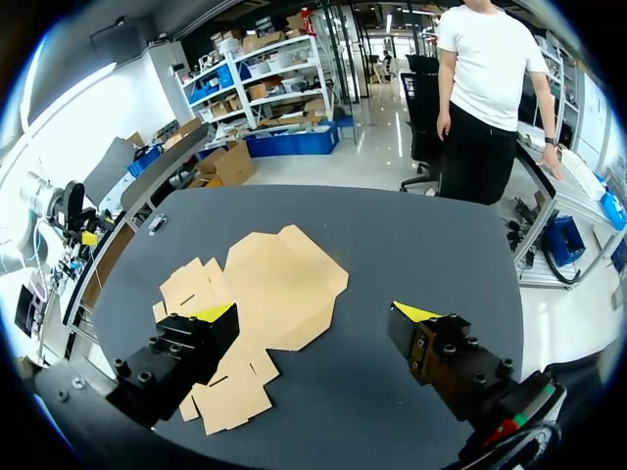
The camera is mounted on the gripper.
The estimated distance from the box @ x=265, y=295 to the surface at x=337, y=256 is 15cm.
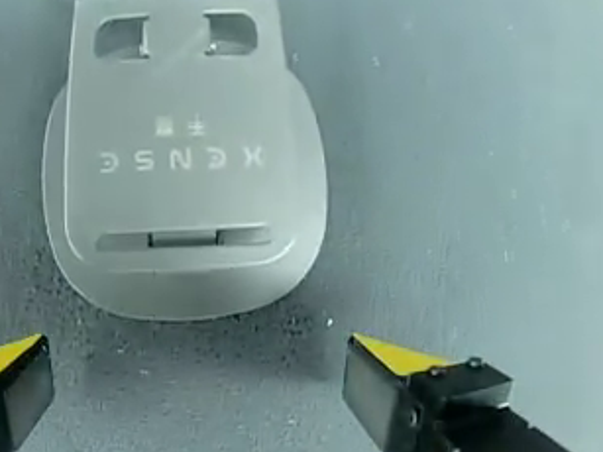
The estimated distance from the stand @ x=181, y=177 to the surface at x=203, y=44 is 4cm.
